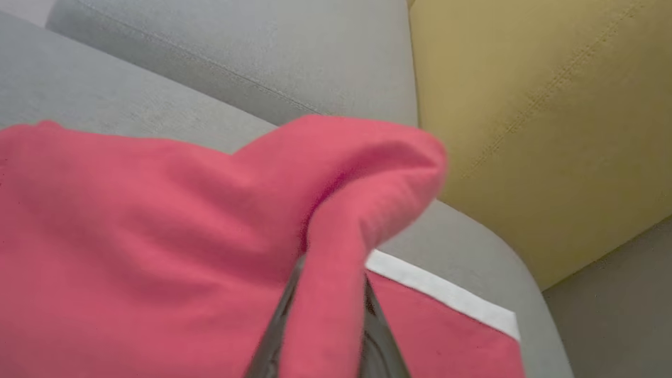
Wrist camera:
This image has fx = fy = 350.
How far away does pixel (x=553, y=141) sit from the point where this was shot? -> Close to 43.5 centimeters.
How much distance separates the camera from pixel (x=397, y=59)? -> 72.4 centimeters or so.
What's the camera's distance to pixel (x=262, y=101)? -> That's 48.1 centimeters.
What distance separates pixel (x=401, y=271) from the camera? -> Maybe 21.6 centimeters.
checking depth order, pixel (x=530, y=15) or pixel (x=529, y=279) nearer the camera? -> Pixel (x=529, y=279) is closer to the camera.
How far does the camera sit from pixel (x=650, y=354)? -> That's 44.9 centimeters.
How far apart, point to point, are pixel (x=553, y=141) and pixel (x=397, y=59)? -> Looks like 37.5 centimeters.
